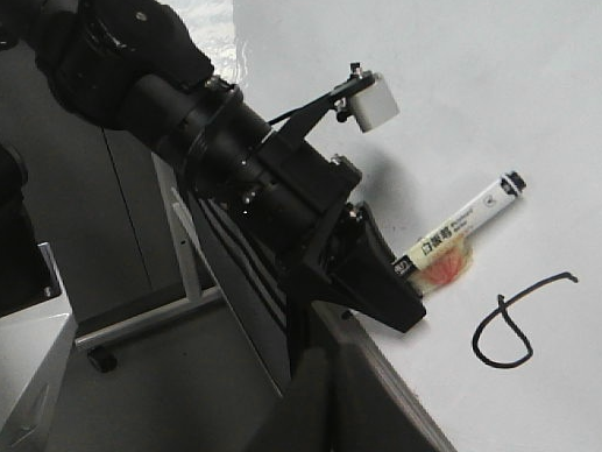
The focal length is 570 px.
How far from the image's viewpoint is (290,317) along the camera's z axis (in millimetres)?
632

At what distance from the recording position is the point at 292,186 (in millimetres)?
319

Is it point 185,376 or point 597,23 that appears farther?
point 185,376

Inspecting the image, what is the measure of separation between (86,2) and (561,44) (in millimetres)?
284

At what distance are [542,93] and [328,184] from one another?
0.505 ft

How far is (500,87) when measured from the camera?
1.241 feet

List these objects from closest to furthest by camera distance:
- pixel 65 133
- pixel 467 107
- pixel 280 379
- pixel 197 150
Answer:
pixel 197 150 < pixel 467 107 < pixel 280 379 < pixel 65 133

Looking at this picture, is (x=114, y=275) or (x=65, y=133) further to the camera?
(x=114, y=275)

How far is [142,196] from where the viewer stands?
120.0 cm

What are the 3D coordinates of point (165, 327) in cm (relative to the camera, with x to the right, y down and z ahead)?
(-33.3, 25.2, 143.2)

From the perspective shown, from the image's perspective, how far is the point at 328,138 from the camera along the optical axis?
0.464 meters

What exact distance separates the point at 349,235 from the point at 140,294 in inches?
44.17

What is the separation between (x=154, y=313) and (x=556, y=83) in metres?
1.191

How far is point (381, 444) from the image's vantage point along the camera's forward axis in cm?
7.5

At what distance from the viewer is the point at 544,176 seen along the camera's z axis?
1.109 feet

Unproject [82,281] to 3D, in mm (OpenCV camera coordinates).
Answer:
(-475, 121, 1276)

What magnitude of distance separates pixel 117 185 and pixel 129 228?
0.115 meters

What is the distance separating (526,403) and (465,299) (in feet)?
0.224

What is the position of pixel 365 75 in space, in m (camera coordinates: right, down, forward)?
(0.037, -0.087, 0.329)

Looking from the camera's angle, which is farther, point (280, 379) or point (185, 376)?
point (185, 376)

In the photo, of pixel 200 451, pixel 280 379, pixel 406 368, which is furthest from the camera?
pixel 200 451

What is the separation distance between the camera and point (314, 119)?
1.068 feet

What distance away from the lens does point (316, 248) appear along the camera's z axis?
316 millimetres
